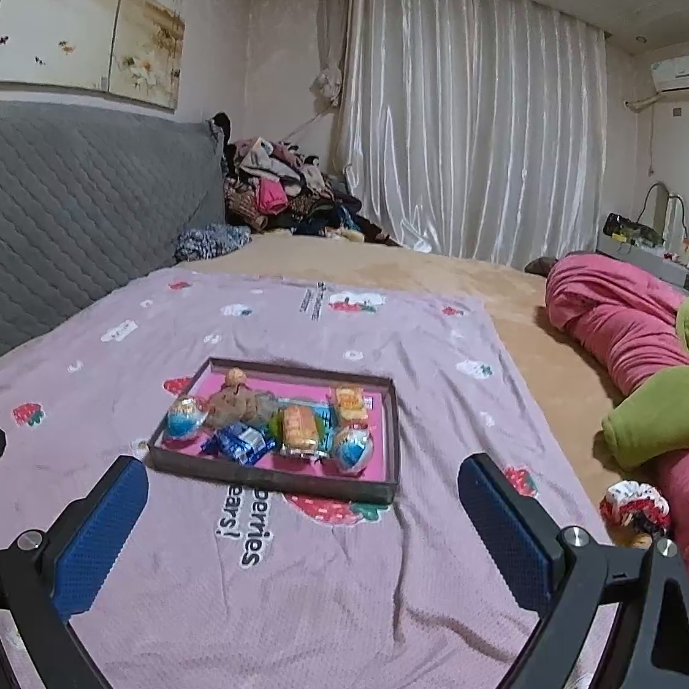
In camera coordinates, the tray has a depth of 408 millimetres.
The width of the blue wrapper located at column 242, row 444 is 71 millimetres.
